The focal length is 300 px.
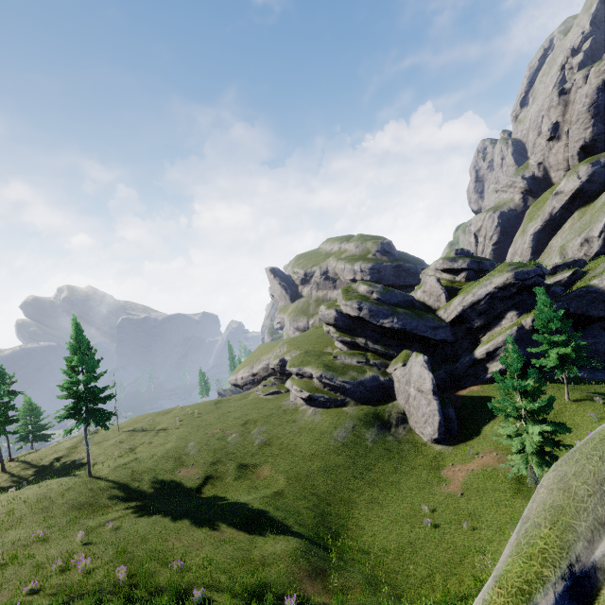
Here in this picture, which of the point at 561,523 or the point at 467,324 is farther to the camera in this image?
the point at 467,324

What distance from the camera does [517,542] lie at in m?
3.82

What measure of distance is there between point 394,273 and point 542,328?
1487 inches

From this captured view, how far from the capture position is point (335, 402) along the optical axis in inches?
1506

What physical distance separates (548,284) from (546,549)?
40838mm

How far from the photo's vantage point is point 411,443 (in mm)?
31672

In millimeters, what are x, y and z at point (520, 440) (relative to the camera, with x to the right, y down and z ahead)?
(13101, 8326, 18188)

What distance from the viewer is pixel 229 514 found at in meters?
22.7

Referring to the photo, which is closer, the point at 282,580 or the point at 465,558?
the point at 282,580

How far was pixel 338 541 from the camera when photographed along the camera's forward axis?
21.4m

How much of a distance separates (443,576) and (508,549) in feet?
63.1

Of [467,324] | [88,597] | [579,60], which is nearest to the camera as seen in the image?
[88,597]

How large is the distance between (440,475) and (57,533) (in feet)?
96.1

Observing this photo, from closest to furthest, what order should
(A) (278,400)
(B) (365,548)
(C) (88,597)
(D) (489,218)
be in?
(C) (88,597), (B) (365,548), (A) (278,400), (D) (489,218)

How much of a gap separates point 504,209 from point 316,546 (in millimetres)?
76109

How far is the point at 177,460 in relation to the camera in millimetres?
31656

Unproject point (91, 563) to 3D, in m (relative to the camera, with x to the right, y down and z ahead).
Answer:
(-12.15, 15.03, 17.39)

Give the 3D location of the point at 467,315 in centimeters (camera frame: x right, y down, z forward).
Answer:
(2021, 156, 3706)

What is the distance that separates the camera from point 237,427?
38.0 metres

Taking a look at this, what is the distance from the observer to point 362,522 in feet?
76.1

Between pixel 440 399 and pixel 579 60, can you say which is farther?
pixel 579 60

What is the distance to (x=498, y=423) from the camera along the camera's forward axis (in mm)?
28906

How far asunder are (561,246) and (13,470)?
78.6 metres
